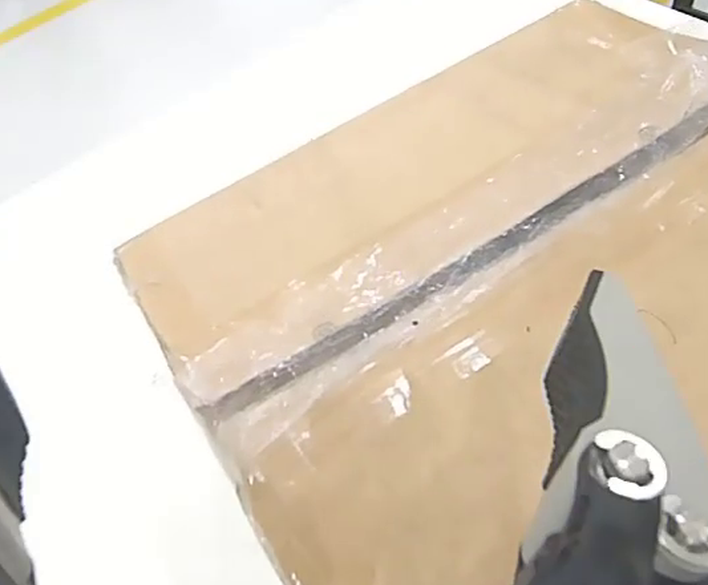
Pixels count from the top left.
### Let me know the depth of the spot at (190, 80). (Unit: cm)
172.9 centimeters.

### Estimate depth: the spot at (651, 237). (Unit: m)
0.257 meters.

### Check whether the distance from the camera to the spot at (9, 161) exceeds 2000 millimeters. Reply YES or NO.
NO.

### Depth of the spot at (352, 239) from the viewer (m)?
0.274 meters.

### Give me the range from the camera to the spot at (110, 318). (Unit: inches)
18.6 inches.

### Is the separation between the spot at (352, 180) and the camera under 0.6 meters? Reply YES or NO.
YES.

